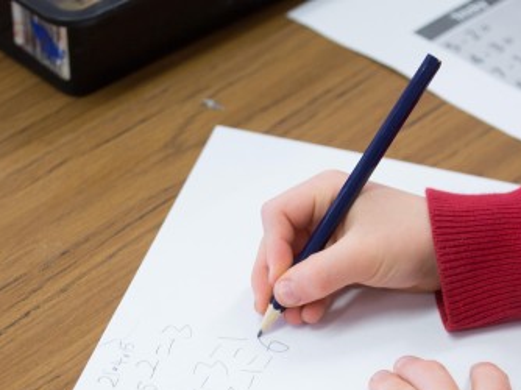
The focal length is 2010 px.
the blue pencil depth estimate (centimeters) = 87.2
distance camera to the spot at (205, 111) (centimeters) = 97.2
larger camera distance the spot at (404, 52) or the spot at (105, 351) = spot at (404, 52)
